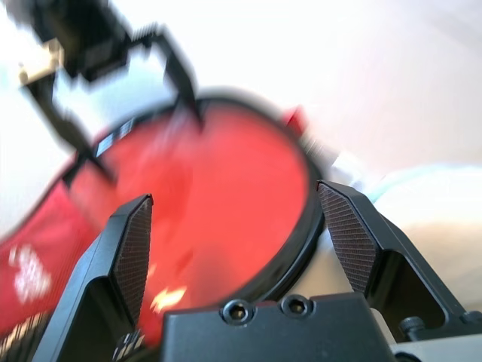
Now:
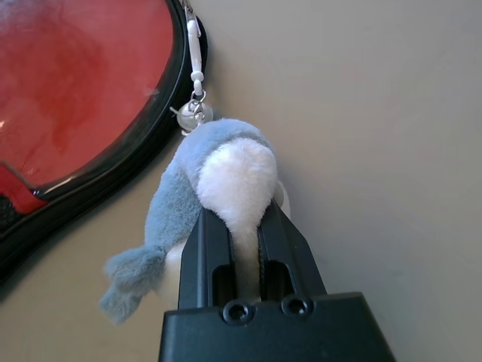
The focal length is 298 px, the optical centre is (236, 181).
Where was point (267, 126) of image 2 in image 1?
hidden
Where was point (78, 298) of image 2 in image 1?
out of view
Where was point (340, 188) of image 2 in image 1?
out of view
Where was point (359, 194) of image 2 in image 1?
out of view
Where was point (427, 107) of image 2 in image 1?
out of view
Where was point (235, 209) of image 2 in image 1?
out of view
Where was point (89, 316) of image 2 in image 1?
out of view
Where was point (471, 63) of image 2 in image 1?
out of view
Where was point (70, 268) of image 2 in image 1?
out of view
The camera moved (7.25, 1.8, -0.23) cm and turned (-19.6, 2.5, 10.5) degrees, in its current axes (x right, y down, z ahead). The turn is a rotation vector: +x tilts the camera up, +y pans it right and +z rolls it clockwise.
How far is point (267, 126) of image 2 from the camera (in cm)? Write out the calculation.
In image 1: hidden, so can't triangulate
Estimated depth ≈ 20.3 cm
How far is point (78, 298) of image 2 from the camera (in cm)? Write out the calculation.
In image 1: out of view, so can't triangulate
Estimated depth ≈ 19.8 cm
